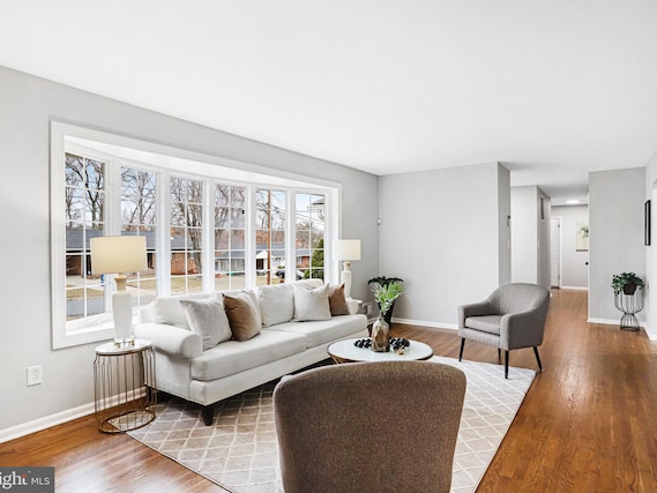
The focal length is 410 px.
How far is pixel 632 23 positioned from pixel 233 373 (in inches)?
130

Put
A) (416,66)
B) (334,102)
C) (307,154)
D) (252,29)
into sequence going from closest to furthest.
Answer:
(252,29) → (416,66) → (334,102) → (307,154)

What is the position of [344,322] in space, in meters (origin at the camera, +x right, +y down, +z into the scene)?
(0.18, 0.81, 4.36)

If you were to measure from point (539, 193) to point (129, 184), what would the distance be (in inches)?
315

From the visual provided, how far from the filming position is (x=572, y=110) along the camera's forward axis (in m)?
3.50

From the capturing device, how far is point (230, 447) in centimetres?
263

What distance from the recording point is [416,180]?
641 centimetres

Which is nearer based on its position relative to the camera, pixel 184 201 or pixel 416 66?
pixel 416 66

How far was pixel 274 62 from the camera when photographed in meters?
2.66

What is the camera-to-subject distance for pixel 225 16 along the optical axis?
2.14m

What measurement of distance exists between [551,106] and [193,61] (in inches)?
113

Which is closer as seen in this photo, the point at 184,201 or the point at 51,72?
the point at 51,72

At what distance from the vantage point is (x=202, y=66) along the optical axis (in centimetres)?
273

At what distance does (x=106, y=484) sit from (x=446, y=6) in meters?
3.03

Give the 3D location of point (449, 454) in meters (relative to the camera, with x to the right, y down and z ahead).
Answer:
(0.43, 0.74, 1.44)

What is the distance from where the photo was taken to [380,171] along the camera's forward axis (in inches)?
253

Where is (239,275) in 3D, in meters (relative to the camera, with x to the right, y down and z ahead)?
(-1.04, 0.34, 4.88)

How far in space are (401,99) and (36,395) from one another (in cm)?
345

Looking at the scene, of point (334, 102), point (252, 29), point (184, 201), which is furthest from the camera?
point (184, 201)

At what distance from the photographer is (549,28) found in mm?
2182

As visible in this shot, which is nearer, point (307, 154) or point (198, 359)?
point (198, 359)

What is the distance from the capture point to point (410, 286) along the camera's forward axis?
648 centimetres

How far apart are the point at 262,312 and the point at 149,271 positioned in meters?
1.15
